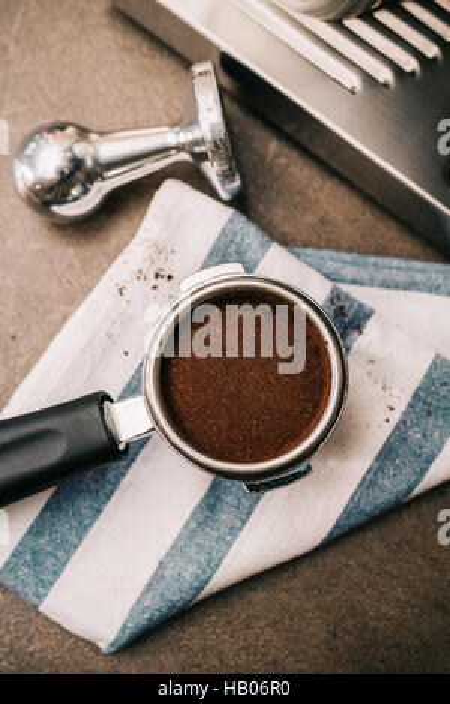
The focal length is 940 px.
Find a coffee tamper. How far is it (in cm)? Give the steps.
Location: (125, 155)
Endpoints: (17, 185), (224, 128)
Span in the image = √((224 - 17)² + (185 - 128)²) = 215 px
Physical span ≈ 8.2 cm
Distance = focal length × physical span / span in the image = 940 × 8.2 / 215 = 35.9 cm
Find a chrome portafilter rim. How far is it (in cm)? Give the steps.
Location: (284, 458)
Endpoints: (164, 315), (323, 443)
Span in the image = √((323 - 164)² + (443 - 315)²) = 204 px
Physical span ≈ 6.7 cm
Distance = focal length × physical span / span in the image = 940 × 6.7 / 204 = 30.9 cm
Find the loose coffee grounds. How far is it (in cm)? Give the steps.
Location: (246, 394)
Endpoints: (167, 413), (330, 373)
Span in the image = √((330 - 167)² + (413 - 373)²) = 168 px
Physical span ≈ 5.6 cm
Distance = focal length × physical span / span in the image = 940 × 5.6 / 168 = 31.3 cm
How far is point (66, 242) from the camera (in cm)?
37.7
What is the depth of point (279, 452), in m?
0.31
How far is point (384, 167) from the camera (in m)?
0.34
